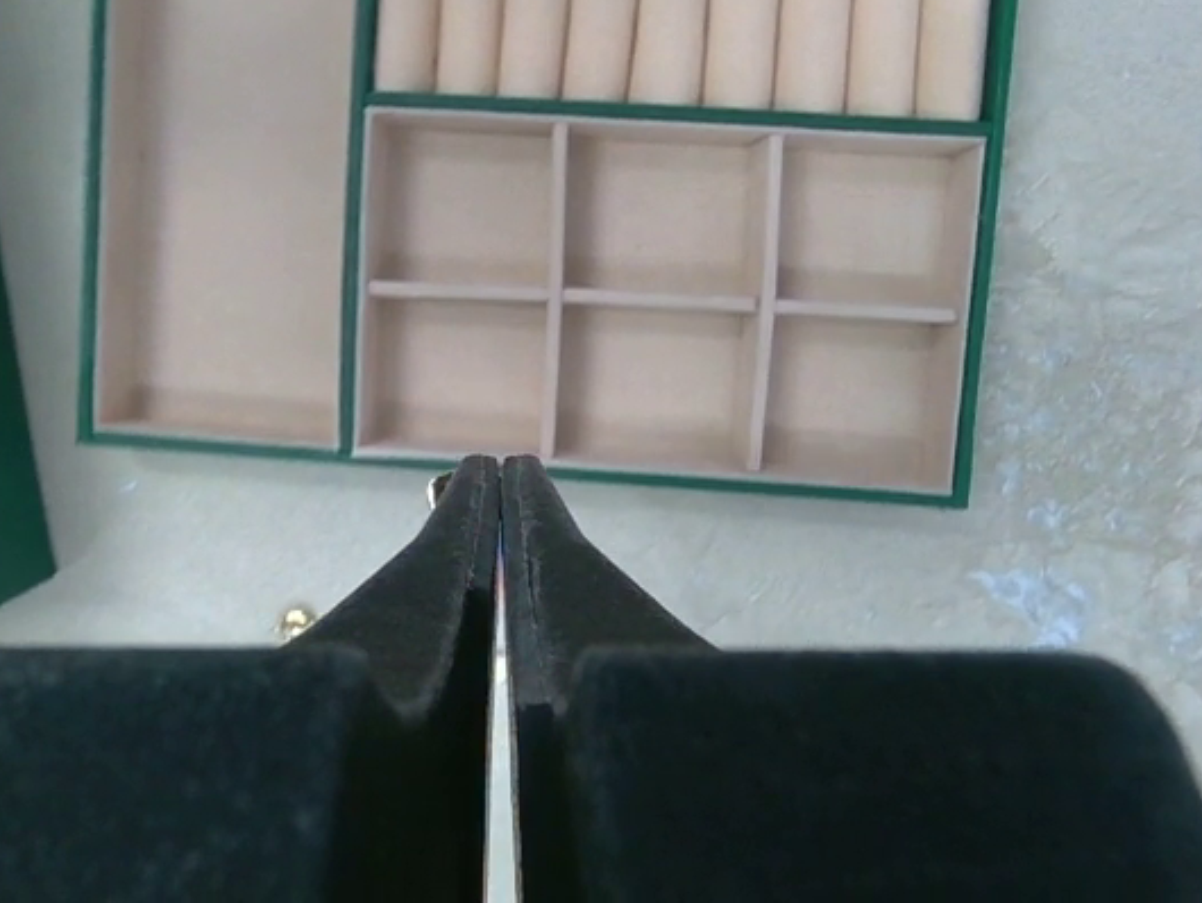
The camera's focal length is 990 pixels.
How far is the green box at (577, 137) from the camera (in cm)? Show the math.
Physical size ≈ 21.3 cm
Edge pixels: (93, 103), (1000, 168)
Size in pixels = √((1000 − 93)² + (168 − 103)²) = 909 px
Depth = focal length × physical size ÷ size in pixels = 990 × 21.3 ÷ 909 = 23.2 cm
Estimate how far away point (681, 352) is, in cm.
24.9
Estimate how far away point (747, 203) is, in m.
0.245
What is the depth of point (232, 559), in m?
0.266
